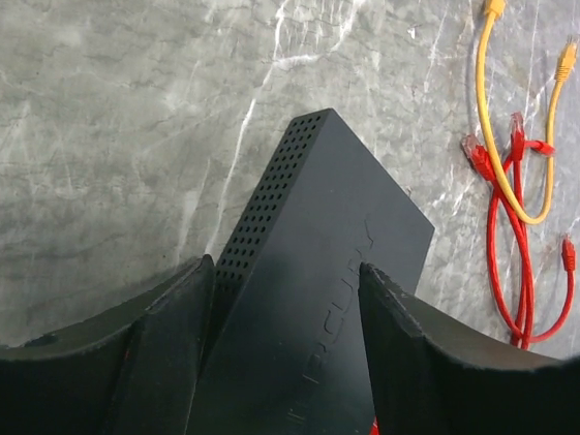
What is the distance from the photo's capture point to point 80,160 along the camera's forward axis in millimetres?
131

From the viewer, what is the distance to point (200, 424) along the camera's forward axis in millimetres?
130

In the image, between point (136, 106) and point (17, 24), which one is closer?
point (17, 24)

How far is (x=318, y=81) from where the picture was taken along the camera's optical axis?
0.201 metres

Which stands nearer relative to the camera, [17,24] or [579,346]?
[17,24]

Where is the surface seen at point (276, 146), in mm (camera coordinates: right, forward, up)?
(-6, 183, 32)

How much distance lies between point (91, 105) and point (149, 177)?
29 mm

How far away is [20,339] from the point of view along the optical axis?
0.392ft

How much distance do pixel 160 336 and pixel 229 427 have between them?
6.0 cm

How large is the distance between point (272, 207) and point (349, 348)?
7.3 cm

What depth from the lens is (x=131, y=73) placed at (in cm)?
14.1

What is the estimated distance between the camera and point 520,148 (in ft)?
1.098

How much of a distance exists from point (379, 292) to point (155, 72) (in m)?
0.109

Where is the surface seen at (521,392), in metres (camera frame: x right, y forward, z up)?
(0.026, 0.044, -0.020)

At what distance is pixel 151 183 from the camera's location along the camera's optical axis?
0.477 feet

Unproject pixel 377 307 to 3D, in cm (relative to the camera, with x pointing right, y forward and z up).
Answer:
(2.5, 11.2, -2.5)

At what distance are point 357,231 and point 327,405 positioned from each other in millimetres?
75

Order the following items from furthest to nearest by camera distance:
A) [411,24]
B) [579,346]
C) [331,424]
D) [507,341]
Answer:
[579,346], [507,341], [411,24], [331,424]

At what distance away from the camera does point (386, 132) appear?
0.236 meters

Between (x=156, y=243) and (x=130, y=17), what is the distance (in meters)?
0.079

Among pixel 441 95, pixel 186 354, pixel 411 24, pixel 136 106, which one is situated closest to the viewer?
pixel 186 354

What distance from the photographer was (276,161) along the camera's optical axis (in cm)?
17.5
